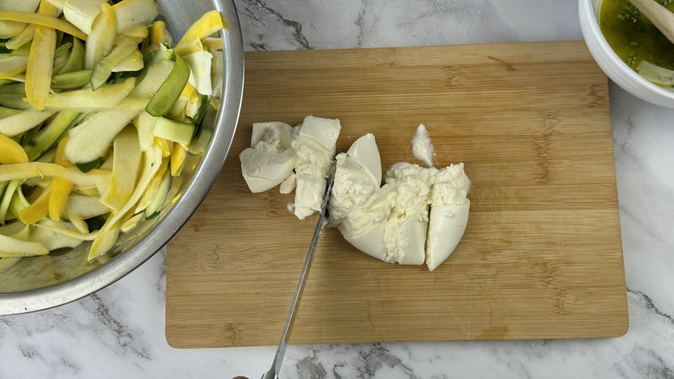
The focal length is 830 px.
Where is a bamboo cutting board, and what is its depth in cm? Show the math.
Pixel: (501, 246)
Endpoints: (169, 260), (612, 163)
Size in the image = √((612 − 169)² + (260 − 163)²) = 453 px
Real size ≈ 37.4 cm
Distance = focal length × real size ÷ size in the image = 830 × 37.4 ÷ 453 = 68.5 cm
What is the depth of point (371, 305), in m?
0.685
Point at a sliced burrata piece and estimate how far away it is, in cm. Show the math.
Pixel: (447, 214)
Endpoints: (436, 267), (457, 164)
Size in the image = √((457 − 436)² + (267 − 164)²) = 105 px
Real size ≈ 8.4 cm
Distance = focal length × real size ÷ size in the image = 830 × 8.4 ÷ 105 = 66.4 cm
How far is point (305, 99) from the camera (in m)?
0.697
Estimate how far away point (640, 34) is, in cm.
66.2
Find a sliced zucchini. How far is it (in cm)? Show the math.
Pixel: (92, 97)
Endpoints: (46, 105), (135, 86)
Size in the image = √((135 − 46)² + (105 − 86)²) = 91 px
Real size ≈ 6.6 cm
Distance = focal length × real size ÷ size in the image = 830 × 6.6 ÷ 91 = 60.2 cm
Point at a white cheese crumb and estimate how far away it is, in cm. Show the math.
Pixel: (422, 146)
Endpoints: (419, 124), (429, 166)
Size in the image = √((429 − 419)² + (166 − 124)²) = 43 px
Real size ≈ 3.6 cm
Distance = focal length × real size ÷ size in the image = 830 × 3.6 ÷ 43 = 69.5 cm
